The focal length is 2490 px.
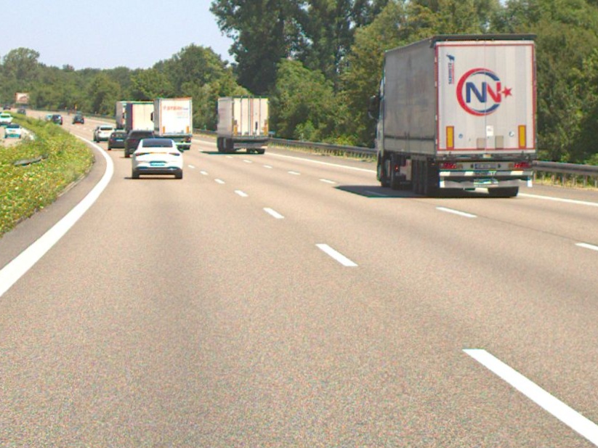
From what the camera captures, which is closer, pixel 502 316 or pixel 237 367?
pixel 237 367

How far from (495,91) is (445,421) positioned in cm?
4835

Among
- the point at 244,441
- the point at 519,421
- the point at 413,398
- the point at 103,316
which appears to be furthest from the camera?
the point at 103,316

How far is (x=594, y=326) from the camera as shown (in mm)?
19975

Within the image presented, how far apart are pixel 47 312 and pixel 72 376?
5.86m

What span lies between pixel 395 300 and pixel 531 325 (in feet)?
10.7

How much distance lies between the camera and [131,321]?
20.4 meters

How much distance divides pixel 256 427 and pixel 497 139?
48.6 m

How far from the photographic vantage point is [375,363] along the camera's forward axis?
16811 millimetres

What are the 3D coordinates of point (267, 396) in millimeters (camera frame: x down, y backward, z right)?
(1008, -14649, -185)

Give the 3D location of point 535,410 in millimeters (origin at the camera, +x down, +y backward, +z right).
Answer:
(1030, -13893, 1311)

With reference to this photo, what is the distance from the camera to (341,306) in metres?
22.5

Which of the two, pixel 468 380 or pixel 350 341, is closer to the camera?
pixel 468 380

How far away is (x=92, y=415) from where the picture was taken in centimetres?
1363

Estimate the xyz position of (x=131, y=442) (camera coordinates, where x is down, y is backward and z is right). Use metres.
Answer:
(1.08, -12.41, -0.83)

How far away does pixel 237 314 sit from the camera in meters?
21.4

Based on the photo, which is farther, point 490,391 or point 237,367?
point 237,367

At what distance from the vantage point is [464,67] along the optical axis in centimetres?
6086

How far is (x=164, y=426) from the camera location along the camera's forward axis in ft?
43.1

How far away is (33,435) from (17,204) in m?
28.0

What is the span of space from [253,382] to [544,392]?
6.05 ft

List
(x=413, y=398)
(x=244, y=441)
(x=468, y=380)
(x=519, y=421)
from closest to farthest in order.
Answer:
(x=244, y=441) → (x=519, y=421) → (x=413, y=398) → (x=468, y=380)

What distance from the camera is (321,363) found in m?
16.9
